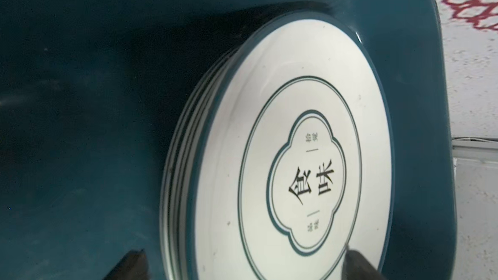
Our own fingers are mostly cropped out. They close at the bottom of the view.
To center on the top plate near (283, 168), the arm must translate right.
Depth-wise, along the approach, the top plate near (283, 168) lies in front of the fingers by 5.9 cm.
